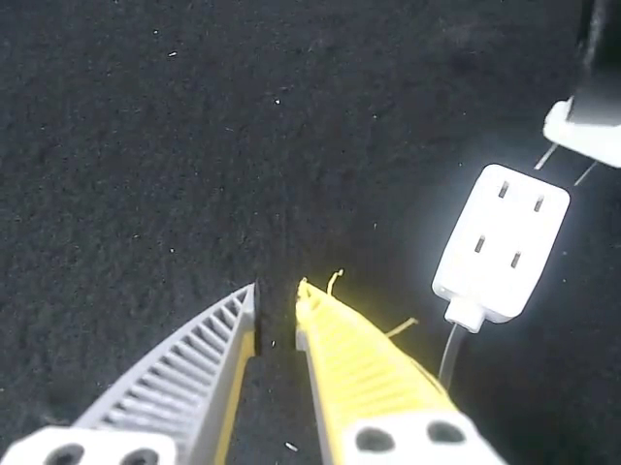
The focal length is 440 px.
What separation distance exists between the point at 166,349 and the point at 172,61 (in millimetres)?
176

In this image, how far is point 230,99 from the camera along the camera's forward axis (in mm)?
215

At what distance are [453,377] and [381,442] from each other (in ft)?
0.292

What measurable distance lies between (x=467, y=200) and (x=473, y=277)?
0.043 meters

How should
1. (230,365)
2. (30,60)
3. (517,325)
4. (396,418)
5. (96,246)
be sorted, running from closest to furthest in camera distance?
(396,418)
(230,365)
(517,325)
(96,246)
(30,60)

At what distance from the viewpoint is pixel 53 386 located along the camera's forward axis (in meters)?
0.167

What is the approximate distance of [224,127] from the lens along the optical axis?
8.20 inches

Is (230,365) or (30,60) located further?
(30,60)

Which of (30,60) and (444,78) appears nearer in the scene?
(444,78)

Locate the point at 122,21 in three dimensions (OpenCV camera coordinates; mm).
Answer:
(-99, -115, 248)

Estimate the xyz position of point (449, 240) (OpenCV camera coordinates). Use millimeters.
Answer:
(54, 5, 158)

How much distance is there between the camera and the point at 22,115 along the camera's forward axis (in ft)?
0.737

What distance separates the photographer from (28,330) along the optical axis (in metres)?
0.177

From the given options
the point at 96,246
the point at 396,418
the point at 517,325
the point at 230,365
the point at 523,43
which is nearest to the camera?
the point at 396,418

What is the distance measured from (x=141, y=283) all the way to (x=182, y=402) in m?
0.105

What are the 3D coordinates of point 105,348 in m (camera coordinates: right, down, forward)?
(-0.075, 0.047, 0.170)

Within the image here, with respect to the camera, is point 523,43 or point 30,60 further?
point 30,60

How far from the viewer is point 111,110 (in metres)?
0.220

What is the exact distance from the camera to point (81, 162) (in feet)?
0.684

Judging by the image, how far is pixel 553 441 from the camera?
14.1cm

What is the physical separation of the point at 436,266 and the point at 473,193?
3.1cm

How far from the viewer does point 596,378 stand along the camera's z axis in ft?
0.485

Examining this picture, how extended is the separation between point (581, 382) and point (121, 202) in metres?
0.190
